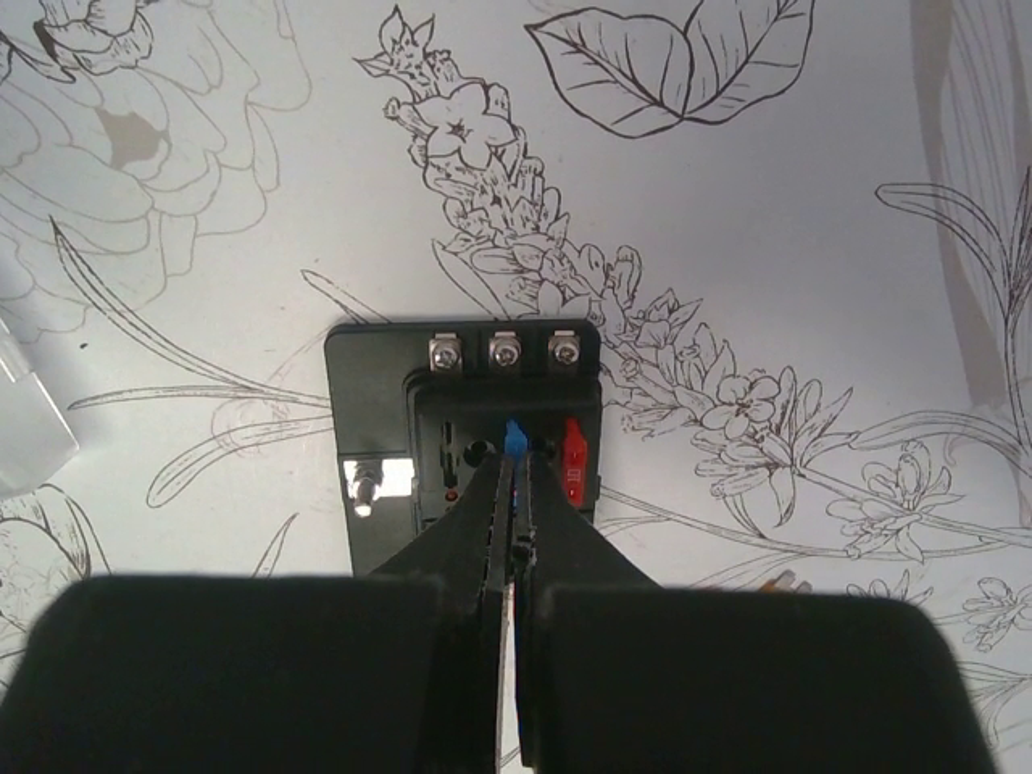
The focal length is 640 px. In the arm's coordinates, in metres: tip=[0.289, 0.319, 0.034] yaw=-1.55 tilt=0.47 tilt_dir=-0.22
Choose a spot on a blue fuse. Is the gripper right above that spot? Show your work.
Blue fuse: pixel (515, 439)
Where the gripper would land: (492, 442)
Offset right in the image ≈ 0.005 m
Offset up in the image ≈ 0.004 m
Image right, in the arm's axes = (cos(yaw), sin(yaw)) = (cos(-1.55), sin(-1.55)) = (0.021, -1.000)
Image up, in the arm's axes = (-sin(yaw), cos(yaw)) = (1.000, 0.021)
Move = offset right × image right + offset up × image up = 0.005 × (0.021, -1.000) + 0.004 × (1.000, 0.021) = (0.004, -0.005) m
Goal = tip + move = (0.289, 0.319) + (0.004, -0.005) = (0.293, 0.314) m
Length of the move = √(0.004² + (-0.005)²) = 0.006 m
Lined up (within 0.02 m)? 0.006 < 0.02, so yes
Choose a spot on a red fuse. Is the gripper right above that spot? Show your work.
Red fuse: pixel (574, 455)
Where the gripper would land: (492, 442)
Offset right in the image ≈ 0.021 m
Offset up in the image ≈ -0.002 m
Image right, in the arm's axes = (cos(yaw), sin(yaw)) = (cos(-1.55), sin(-1.55)) = (0.021, -1.000)
Image up, in the arm's axes = (-sin(yaw), cos(yaw)) = (1.000, 0.021)
Move = offset right × image right + offset up × image up = 0.021 × (0.021, -1.000) + (-0.002) × (1.000, 0.021) = (-0.002, -0.021) m
Goal = tip + move = (0.289, 0.319) + (-0.002, -0.021) = (0.287, 0.298) m
Length of the move = √((-0.002)² + (-0.021)²) = 0.021 m
Lined up (within 0.02 m)? 0.021 ≥ 0.02, so no
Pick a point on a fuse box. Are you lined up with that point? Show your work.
Fuse box: pixel (374, 423)
Where the gripper would land: (492, 442)
Offset right in the image ≈ -0.030 m
Offset up in the image ≈ 0.001 m
Image right, in the arm's axes = (cos(yaw), sin(yaw)) = (cos(-1.55), sin(-1.55)) = (0.021, -1.000)
Image up, in the arm's axes = (-sin(yaw), cos(yaw)) = (1.000, 0.021)
Move = offset right × image right + offset up × image up = -0.030 × (0.021, -1.000) + 0.001 × (1.000, 0.021) = (0.000, 0.030) m
Goal = tip + move = (0.289, 0.319) + (0.000, 0.030) = (0.289, 0.349) m
Length of the move = √(0.000² + 0.030²) = 0.030 m
Lined up (within 0.02 m)? 0.030 ≥ 0.02, so no
